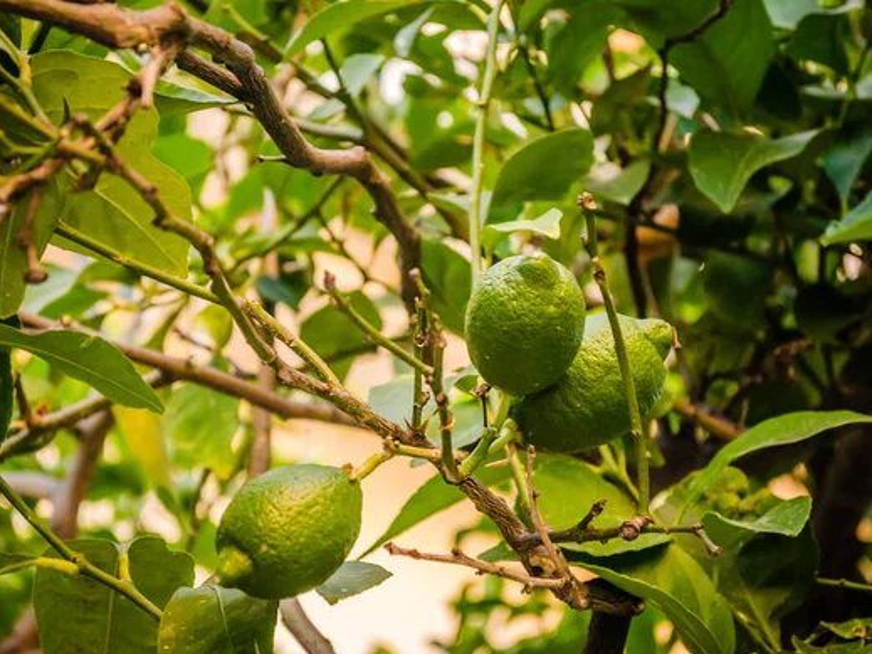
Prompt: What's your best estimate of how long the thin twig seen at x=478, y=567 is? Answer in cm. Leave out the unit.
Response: 7.2

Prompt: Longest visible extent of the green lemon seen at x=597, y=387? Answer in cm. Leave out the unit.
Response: 7.4

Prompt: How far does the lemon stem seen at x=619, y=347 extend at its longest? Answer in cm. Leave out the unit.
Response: 12.7

